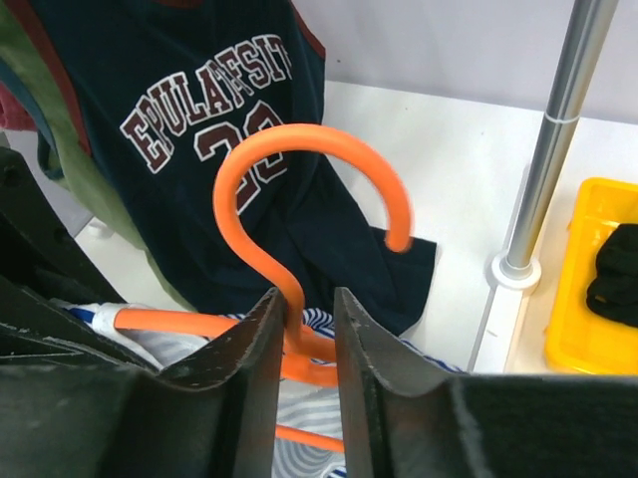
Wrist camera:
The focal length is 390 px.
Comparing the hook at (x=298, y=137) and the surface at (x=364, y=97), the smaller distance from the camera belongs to the hook at (x=298, y=137).
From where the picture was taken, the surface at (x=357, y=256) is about 50.9 cm away.
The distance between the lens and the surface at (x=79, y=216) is 70.7 cm.
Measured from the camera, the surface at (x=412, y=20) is 62.2 cm away.
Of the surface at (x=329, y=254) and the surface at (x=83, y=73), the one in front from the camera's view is the surface at (x=83, y=73).
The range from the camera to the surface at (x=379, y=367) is 7.7 cm.
